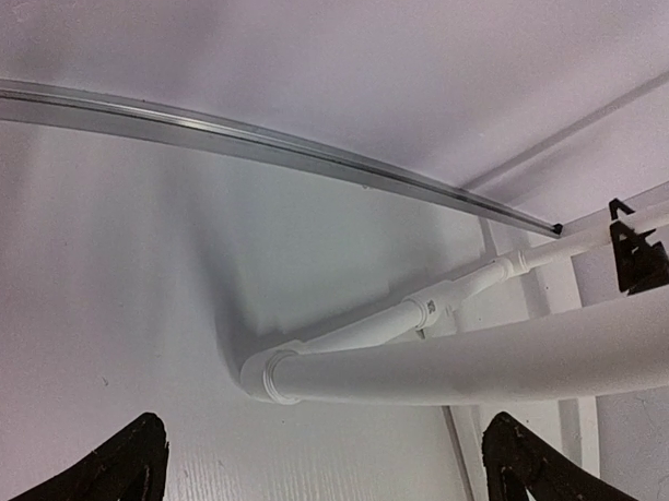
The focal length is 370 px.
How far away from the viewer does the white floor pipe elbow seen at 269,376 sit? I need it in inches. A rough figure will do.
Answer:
9
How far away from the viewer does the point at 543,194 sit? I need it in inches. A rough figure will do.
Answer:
23
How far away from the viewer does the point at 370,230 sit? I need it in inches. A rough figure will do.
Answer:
14
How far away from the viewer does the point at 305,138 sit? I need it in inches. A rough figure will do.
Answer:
15
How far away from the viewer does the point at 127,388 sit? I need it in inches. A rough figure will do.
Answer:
8
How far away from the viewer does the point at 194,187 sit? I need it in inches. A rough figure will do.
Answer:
10
